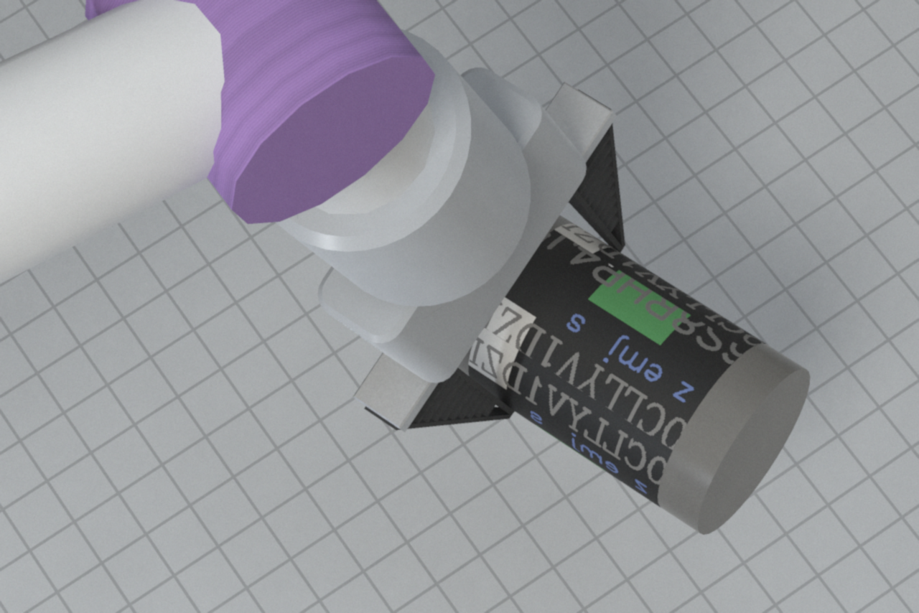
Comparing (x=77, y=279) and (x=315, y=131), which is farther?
(x=77, y=279)

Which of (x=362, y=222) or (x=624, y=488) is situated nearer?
(x=362, y=222)

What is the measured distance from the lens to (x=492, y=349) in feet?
2.88

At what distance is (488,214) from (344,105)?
11.4 centimetres

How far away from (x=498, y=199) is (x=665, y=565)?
37.2 cm

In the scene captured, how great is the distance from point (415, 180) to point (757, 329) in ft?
1.41

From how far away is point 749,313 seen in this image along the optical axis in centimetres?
109.3

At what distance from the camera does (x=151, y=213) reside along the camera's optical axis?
3.656 feet

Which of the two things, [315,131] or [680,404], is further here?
[680,404]

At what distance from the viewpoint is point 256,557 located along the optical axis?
1.06m

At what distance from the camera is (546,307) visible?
0.87 meters

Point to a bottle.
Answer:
(639,377)

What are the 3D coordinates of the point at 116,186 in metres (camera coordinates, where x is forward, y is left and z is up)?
(0.587, 0.071, 0.025)

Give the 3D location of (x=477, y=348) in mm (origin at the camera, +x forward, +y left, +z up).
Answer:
(881, -5, -13)

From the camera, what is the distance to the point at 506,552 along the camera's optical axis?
106.0 cm

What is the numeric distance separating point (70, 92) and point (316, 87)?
2.00 inches

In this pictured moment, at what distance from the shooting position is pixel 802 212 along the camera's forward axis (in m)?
1.11

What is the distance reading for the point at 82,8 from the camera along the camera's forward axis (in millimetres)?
1148
